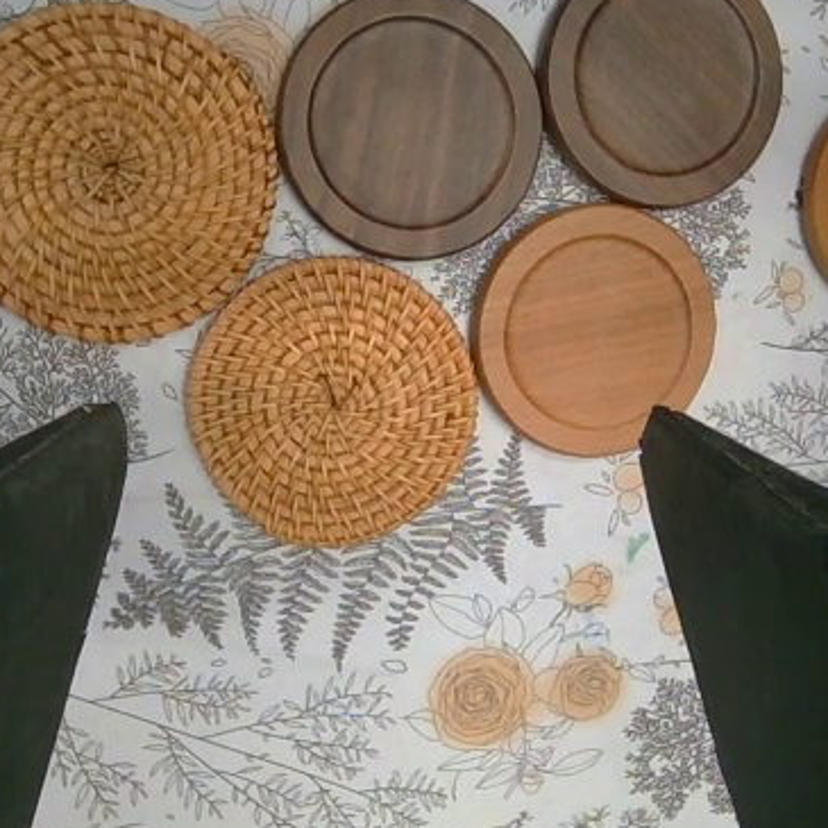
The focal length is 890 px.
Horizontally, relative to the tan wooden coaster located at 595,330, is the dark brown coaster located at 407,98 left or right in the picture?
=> Left.
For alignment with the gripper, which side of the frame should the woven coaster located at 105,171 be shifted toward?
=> Right.
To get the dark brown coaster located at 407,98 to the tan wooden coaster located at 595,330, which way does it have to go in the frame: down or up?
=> Down.
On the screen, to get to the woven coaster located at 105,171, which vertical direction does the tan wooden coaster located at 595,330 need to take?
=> Up.
